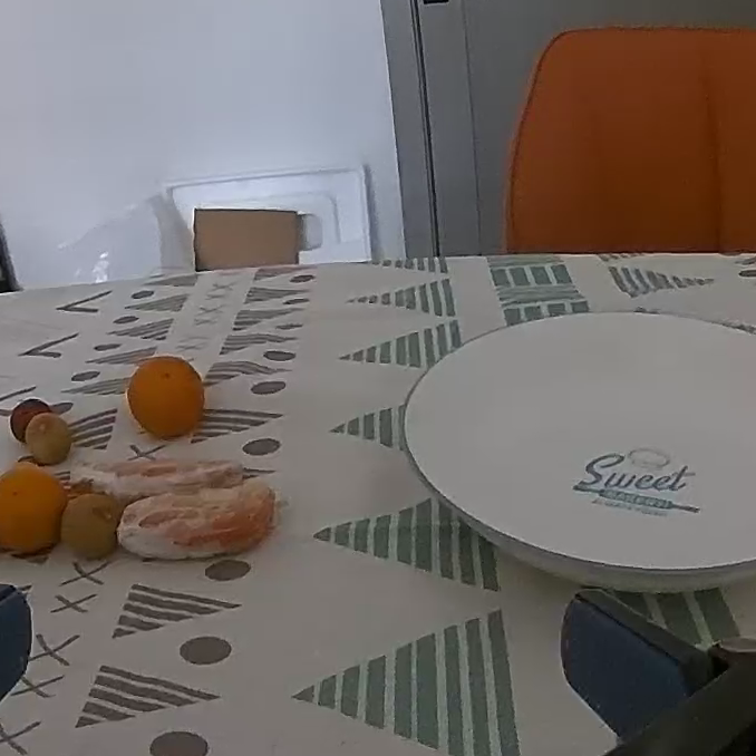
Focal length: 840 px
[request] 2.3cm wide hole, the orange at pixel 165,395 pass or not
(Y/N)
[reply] N
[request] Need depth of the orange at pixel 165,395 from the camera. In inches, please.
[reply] The orange at pixel 165,395 sits about 17in away.
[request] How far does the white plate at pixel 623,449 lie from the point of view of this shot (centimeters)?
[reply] Maybe 37cm.
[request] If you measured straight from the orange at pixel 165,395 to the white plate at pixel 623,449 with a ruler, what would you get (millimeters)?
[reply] They're about 231mm apart.
